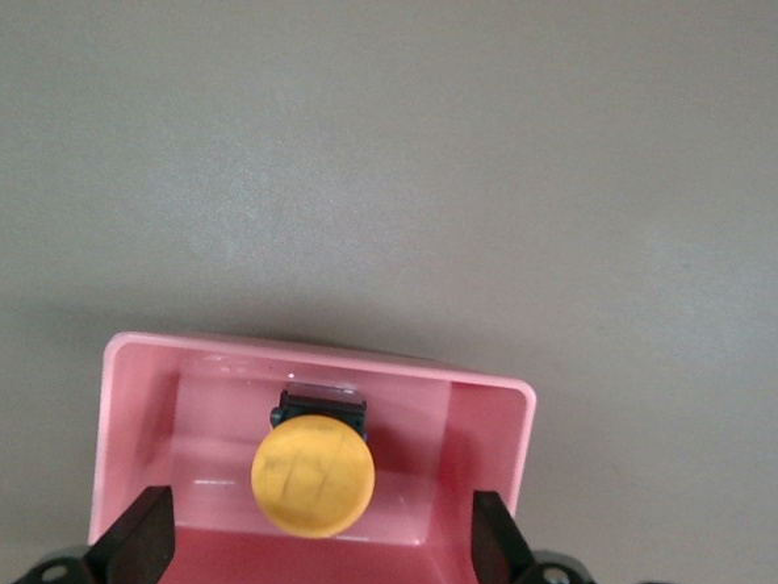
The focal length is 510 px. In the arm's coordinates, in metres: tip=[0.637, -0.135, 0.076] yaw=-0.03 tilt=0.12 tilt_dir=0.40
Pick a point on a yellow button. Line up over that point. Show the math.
Yellow button: pixel (314, 475)
Where the gripper would land: (327, 503)
Error right in the picture ≈ -0.004 m
Error up in the picture ≈ 0.011 m
Picture right, in the arm's axes = (cos(yaw), sin(yaw)) = (cos(-0.03), sin(-0.03)) = (1.000, -0.030)
Picture up, in the arm's axes = (-sin(yaw), cos(yaw)) = (0.030, 1.000)
Move = error right · picture right + error up · picture up = -0.004 · (1.000, -0.030) + 0.011 · (0.030, 1.000) = (-0.004, 0.011) m
Goal = tip + move = (0.637, -0.135) + (-0.004, 0.011) = (0.633, -0.124) m
Distance to move = √((-0.004)² + 0.011²) = 0.012 m
Lined up before moving (within 0.02 m)? 0.012 < 0.02, so yes
